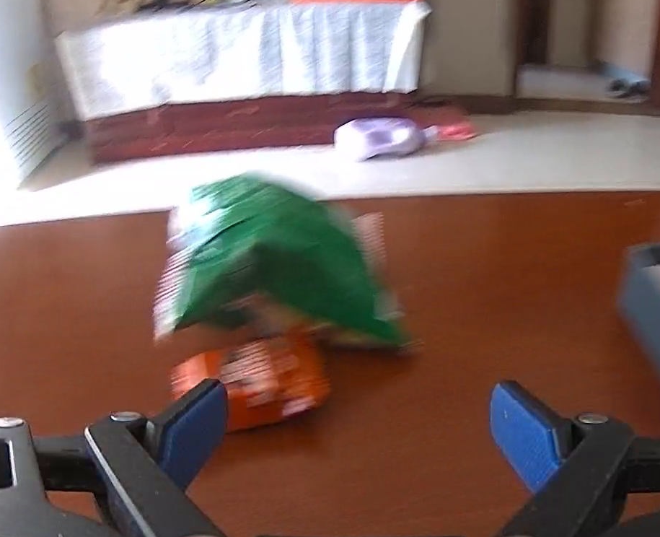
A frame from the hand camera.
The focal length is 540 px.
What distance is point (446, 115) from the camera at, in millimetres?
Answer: It's roughly 2058 millimetres from the lens.
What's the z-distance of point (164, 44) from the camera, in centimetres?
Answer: Roughly 168.1 centimetres from the viewpoint.
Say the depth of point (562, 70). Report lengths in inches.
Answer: Close to 125.1 inches.
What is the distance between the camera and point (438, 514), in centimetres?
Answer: Roughly 19.8 centimetres from the viewpoint.
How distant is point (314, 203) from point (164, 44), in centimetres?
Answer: Somewhere around 166.7 centimetres.
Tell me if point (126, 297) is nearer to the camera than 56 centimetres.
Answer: yes
